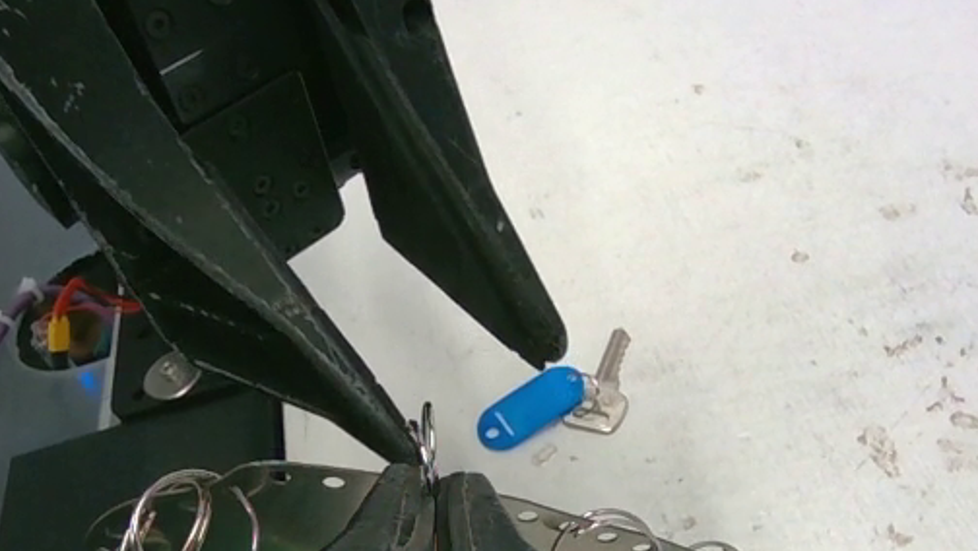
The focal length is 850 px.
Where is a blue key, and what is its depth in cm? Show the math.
Location: (540, 402)
Endpoints: (480, 441), (583, 375)
Size in pixels = sqrt((583 - 480)^2 + (441 - 375)^2) = 122 px
Physical size ≈ 5.1 cm
Depth = focal length * physical size / size in pixels = 850 * 5.1 / 122 = 35.5 cm
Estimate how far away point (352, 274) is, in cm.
43.1
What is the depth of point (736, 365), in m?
0.34
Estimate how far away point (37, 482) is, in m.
0.39
